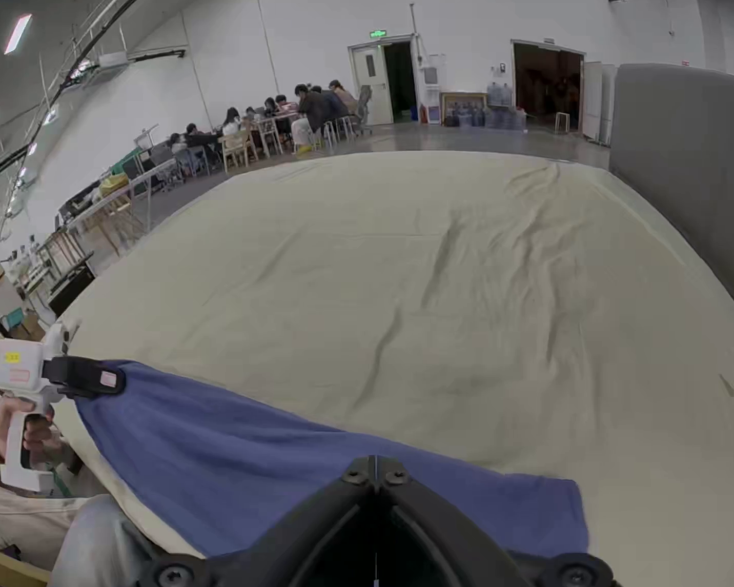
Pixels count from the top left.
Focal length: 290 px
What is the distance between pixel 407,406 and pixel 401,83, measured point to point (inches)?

293.2 inches

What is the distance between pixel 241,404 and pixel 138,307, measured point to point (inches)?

21.0 inches

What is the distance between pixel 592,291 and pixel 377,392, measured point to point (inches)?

14.6 inches

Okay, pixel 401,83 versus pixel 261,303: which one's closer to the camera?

Pixel 261,303

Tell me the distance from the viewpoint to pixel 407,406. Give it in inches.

11.2 inches

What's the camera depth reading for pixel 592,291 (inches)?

14.7 inches

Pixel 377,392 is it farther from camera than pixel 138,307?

No

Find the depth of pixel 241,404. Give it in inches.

10.5 inches

